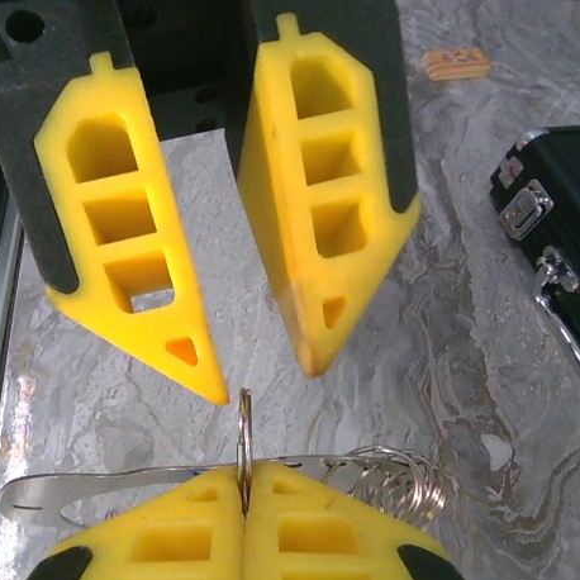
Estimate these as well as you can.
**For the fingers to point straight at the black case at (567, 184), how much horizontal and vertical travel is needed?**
0.22m right, then 0.01m up

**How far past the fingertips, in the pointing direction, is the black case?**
0.26m

